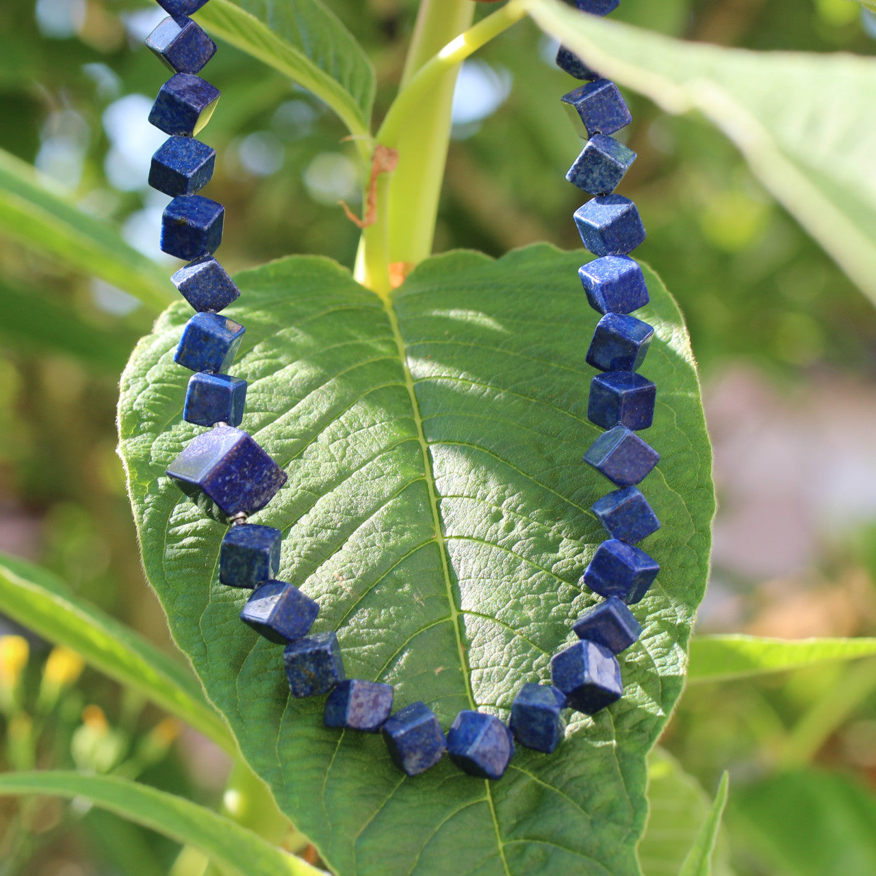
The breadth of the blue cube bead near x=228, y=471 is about 1 centimetre.
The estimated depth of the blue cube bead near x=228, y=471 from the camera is 18 centimetres.
